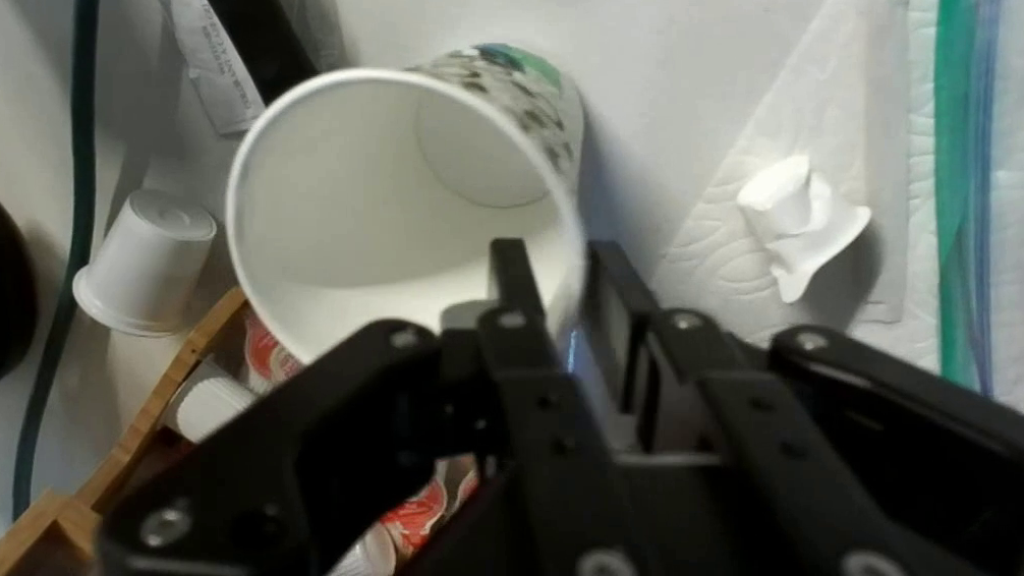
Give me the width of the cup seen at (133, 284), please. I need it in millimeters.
39 millimeters
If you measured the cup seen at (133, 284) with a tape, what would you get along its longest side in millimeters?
58 millimeters
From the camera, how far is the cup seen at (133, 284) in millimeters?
296 millimeters
